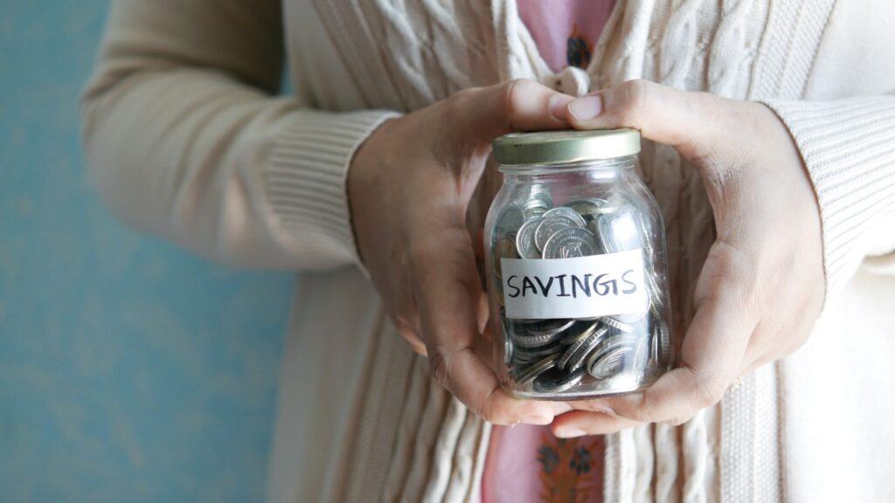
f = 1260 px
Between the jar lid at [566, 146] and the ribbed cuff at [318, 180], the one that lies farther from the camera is the ribbed cuff.
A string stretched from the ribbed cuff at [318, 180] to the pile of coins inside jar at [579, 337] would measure 21 cm.
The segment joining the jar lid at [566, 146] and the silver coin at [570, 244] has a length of 4 cm.
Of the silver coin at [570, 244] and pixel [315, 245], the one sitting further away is pixel [315, 245].
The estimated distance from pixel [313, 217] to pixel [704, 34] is 23 cm.
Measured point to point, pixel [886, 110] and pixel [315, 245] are 31 cm apart.
